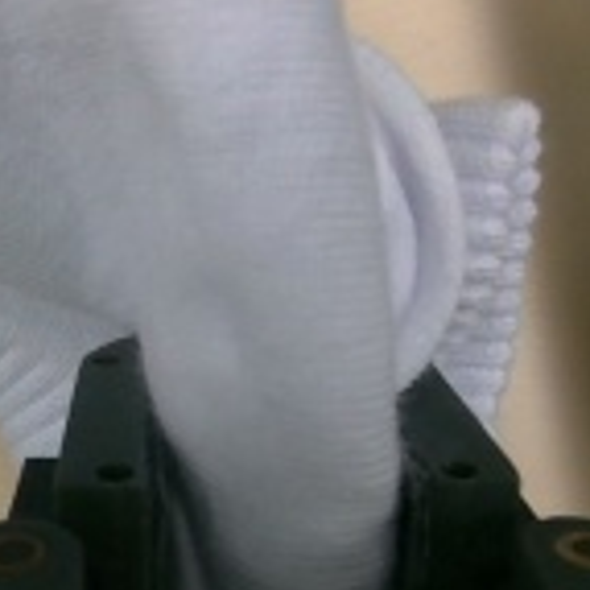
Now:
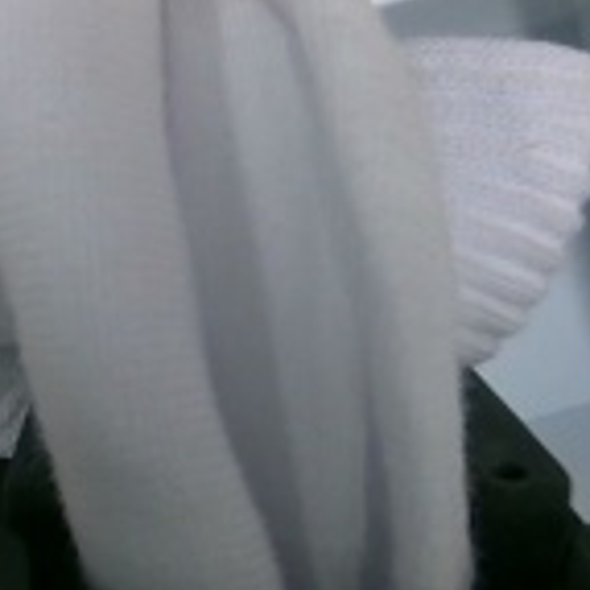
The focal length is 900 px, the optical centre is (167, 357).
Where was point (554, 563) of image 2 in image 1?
on the gripper
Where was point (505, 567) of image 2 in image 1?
on the gripper
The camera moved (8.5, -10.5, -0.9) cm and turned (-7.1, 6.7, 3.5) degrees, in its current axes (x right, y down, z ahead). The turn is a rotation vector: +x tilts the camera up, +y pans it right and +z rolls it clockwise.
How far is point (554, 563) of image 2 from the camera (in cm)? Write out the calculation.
Same point in image 1: it moves with the camera, so can't triangulate
Estimated depth ≈ 7.6 cm
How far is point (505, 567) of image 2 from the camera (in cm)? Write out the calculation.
Same point in image 1: it moves with the camera, so can't triangulate
Estimated depth ≈ 7.7 cm
